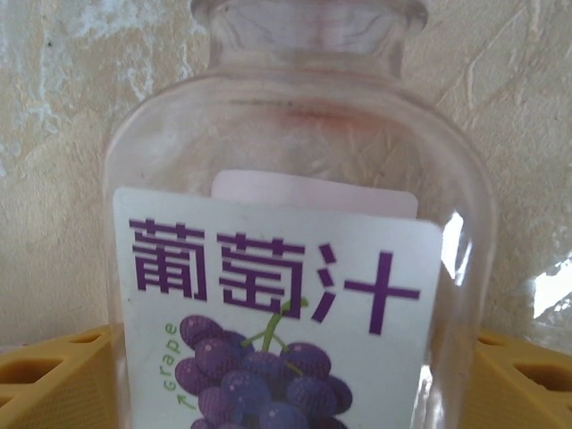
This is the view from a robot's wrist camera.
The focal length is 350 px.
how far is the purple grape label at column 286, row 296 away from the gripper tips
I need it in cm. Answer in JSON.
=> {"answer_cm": 4.3}
